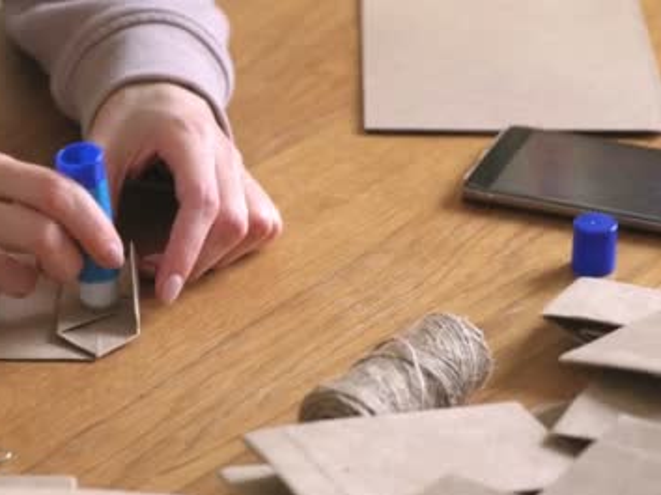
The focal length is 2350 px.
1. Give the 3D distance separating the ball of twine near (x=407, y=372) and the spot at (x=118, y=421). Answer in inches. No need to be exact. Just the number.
5
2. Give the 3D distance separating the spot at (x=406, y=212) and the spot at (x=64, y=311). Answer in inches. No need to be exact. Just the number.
7
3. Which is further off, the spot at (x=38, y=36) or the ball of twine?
spot at (x=38, y=36)
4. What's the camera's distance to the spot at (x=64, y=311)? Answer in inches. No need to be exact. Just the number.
41
